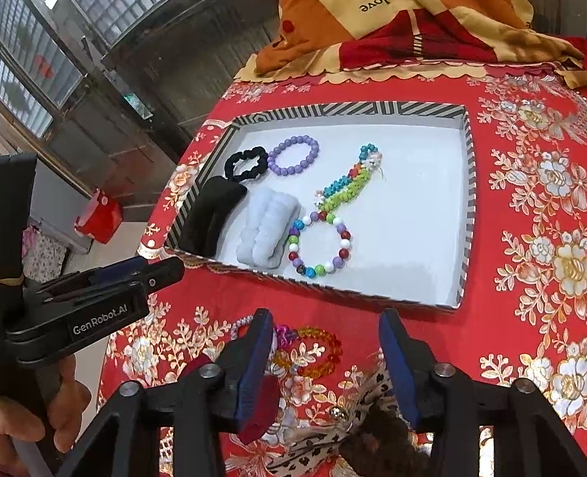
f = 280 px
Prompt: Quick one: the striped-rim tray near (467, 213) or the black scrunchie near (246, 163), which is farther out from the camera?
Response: the black scrunchie

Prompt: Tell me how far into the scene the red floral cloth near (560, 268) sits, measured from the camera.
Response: 166 mm

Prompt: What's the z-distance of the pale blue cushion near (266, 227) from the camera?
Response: 271 mm

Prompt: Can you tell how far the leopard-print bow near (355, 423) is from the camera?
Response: 174 mm

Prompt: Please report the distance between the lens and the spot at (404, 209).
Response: 257 mm

